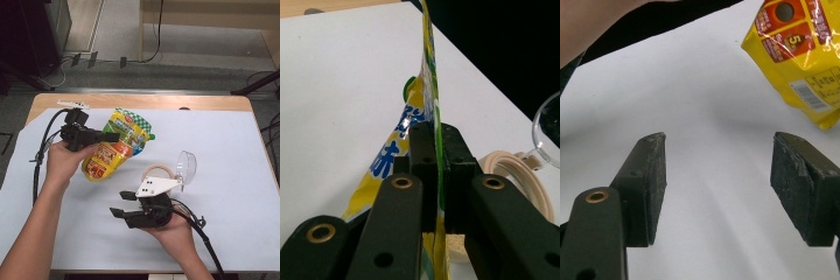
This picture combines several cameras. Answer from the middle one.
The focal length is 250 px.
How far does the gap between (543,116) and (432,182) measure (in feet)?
0.593

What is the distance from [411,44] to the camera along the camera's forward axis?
0.431m

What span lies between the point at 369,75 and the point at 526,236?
0.309m

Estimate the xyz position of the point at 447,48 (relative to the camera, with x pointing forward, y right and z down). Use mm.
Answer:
(501, 53, -180)

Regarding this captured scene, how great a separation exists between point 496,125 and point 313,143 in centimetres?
31.3

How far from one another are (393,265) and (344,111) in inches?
9.72

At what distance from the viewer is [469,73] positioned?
0.492 meters

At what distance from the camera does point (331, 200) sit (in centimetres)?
21.6

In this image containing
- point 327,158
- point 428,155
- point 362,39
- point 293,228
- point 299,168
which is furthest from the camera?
point 362,39

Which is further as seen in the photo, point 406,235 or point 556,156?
point 556,156

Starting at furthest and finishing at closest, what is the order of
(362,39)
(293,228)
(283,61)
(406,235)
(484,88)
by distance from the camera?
(484,88), (362,39), (283,61), (293,228), (406,235)

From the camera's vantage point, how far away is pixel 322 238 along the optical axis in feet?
0.185

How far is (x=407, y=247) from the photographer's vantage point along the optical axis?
52mm

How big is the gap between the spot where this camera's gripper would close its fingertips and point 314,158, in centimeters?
15.3

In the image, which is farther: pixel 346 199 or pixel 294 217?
pixel 346 199

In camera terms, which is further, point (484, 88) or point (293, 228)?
point (484, 88)

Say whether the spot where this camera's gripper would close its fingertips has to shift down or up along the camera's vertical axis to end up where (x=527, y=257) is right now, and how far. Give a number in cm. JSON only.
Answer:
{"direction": "down", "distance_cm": 2.1}

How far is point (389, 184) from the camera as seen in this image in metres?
0.074

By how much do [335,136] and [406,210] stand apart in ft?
0.679

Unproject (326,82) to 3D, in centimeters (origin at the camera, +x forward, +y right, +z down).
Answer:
(28.3, -10.7, -6.6)

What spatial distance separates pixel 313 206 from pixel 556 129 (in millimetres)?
223

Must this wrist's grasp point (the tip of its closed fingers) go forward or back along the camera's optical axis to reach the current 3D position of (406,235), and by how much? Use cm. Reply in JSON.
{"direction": "back", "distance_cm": 5.7}

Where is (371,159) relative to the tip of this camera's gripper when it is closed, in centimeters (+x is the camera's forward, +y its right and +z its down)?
(15.0, -5.4, 1.8)

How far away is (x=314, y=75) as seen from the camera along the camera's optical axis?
0.279m

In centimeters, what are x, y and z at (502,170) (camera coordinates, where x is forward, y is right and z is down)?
(24.6, 7.8, 2.9)

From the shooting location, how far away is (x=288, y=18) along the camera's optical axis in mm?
304

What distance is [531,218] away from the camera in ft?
0.201
